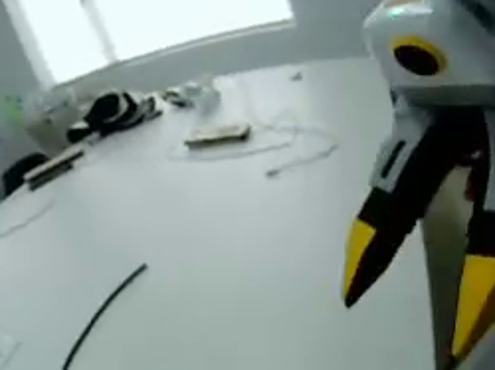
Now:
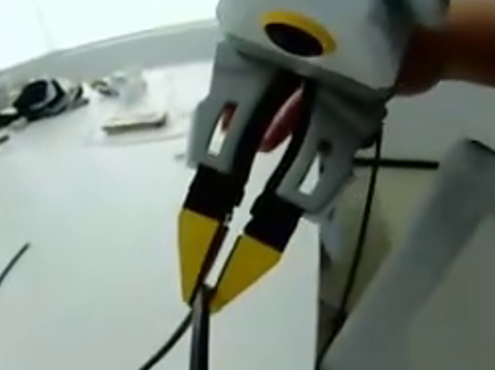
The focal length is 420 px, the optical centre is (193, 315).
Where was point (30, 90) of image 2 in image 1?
[101, 104]
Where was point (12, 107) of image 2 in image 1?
[83, 122]
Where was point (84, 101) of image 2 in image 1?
[157, 113]
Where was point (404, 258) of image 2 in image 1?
out of view
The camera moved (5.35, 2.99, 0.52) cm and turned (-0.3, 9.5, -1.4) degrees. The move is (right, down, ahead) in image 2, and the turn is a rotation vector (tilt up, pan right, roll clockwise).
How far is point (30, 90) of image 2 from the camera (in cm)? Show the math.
In image 1: (101, 104)
Lens distortion: too large to triangulate
Estimated depth ≈ 123.4 cm
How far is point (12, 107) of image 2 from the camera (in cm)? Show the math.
In image 1: (83, 122)
Lens distortion: too large to triangulate
Estimated depth ≈ 129.0 cm
